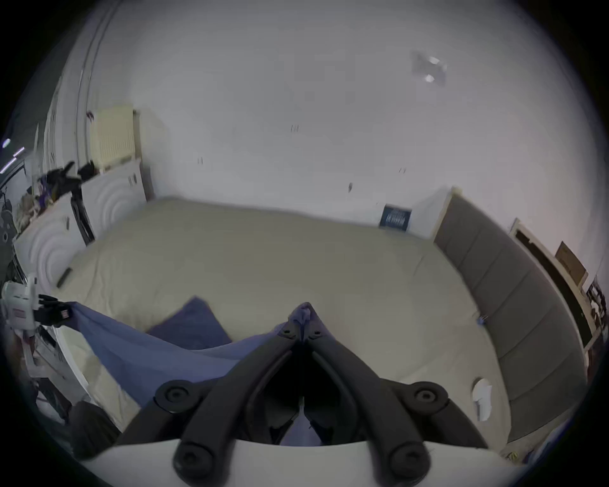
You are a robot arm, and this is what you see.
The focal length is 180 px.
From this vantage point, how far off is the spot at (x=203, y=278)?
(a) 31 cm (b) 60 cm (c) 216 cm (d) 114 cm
(b)
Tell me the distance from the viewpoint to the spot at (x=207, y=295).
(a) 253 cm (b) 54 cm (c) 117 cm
(b)
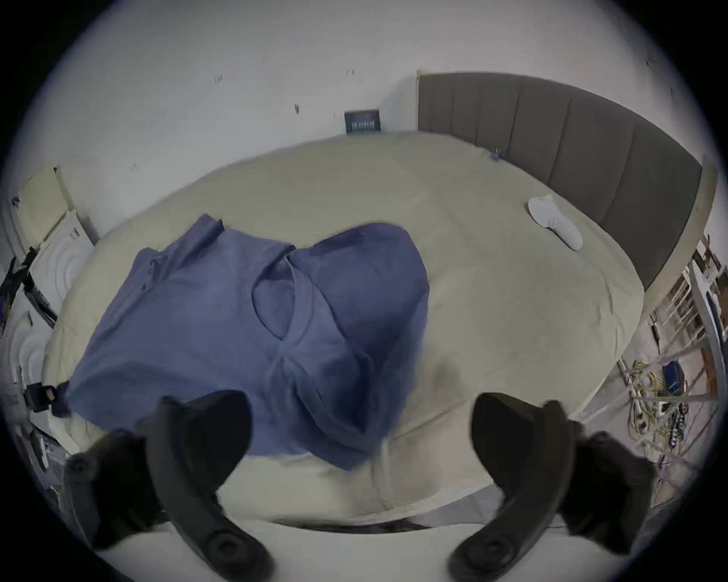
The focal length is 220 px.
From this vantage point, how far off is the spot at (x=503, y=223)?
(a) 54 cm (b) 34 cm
(b)
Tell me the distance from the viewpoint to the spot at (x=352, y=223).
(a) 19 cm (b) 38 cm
(b)
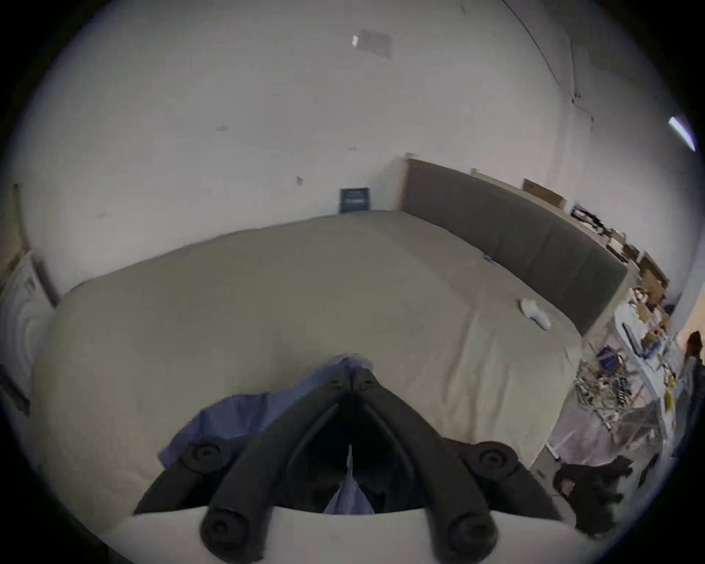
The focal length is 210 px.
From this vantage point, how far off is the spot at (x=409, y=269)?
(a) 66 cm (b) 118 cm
(a)
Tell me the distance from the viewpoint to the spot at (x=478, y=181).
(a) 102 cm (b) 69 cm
(b)
